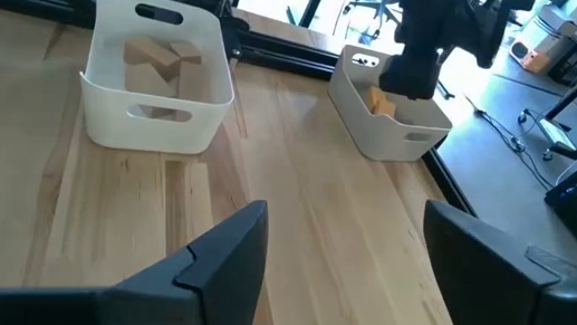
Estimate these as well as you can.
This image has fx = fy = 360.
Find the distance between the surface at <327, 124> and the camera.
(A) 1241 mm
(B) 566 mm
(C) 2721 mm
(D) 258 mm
(B) 566 mm
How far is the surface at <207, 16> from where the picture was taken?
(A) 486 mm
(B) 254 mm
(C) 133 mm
(A) 486 mm
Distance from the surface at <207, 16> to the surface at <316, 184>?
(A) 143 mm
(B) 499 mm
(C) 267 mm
(C) 267 mm
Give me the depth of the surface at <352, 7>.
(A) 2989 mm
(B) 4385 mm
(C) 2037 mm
(A) 2989 mm
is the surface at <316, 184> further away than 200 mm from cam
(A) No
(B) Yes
(B) Yes
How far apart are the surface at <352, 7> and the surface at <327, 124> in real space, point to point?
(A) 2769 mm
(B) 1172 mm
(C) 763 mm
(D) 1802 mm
(A) 2769 mm
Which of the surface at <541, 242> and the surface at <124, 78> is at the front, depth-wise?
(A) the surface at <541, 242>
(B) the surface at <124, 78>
(B) the surface at <124, 78>
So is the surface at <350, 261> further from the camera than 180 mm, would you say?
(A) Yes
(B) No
(A) Yes
